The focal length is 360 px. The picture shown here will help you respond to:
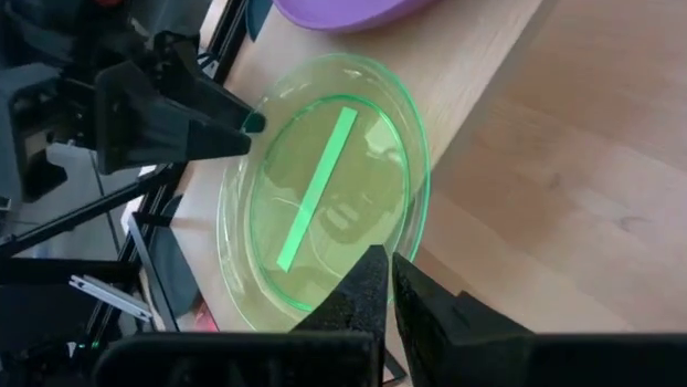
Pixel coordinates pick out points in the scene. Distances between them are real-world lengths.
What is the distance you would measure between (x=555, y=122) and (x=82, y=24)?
0.309 m

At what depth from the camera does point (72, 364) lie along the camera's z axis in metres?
0.728

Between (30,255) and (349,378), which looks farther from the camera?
(30,255)

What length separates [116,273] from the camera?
0.674 meters

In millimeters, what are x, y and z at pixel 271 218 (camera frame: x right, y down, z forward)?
(-47, 16, 232)

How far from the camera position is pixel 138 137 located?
205mm

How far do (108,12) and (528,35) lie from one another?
22.3cm

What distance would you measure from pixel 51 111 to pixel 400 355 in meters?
0.294

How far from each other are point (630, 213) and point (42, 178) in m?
0.328

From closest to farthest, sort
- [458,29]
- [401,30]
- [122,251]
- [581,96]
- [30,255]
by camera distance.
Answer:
[458,29] < [401,30] < [581,96] < [30,255] < [122,251]

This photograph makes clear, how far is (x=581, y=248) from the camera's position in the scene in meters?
0.236

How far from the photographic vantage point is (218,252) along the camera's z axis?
266 millimetres

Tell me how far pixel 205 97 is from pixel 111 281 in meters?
0.578

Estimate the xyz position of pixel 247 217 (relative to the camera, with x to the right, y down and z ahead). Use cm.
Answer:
(-6.6, 1.7, 24.9)

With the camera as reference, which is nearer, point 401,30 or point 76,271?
point 401,30

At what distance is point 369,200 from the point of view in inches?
7.12

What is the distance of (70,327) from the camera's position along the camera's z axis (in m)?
0.756

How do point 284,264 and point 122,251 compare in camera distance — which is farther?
point 122,251

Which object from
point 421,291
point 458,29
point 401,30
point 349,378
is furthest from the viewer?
point 401,30

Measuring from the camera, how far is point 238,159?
27.1cm

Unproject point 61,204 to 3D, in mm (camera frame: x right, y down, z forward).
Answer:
(-2924, 109, 3716)

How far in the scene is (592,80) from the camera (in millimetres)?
251

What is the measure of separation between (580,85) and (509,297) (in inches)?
6.39
